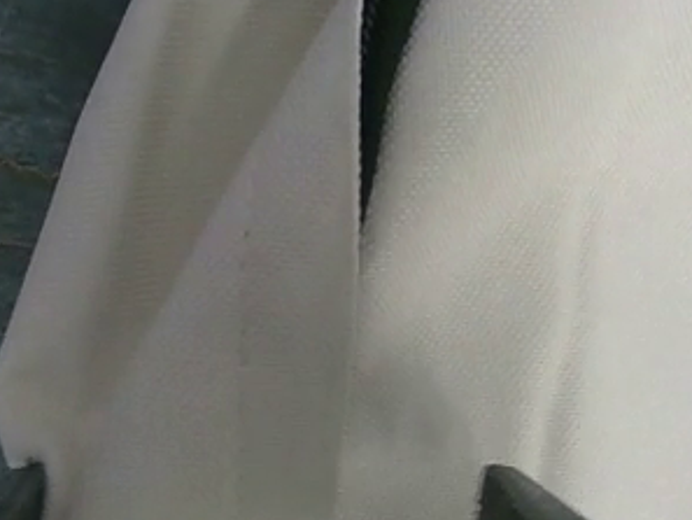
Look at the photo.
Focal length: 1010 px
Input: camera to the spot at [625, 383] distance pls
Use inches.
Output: 6.8 in
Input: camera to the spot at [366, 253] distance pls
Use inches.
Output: 5.3 in
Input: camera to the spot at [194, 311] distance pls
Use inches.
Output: 4.8 in
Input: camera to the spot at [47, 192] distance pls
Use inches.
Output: 7.1 in
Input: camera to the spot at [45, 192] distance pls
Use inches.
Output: 7.1 in
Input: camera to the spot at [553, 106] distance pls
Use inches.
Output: 5.7 in
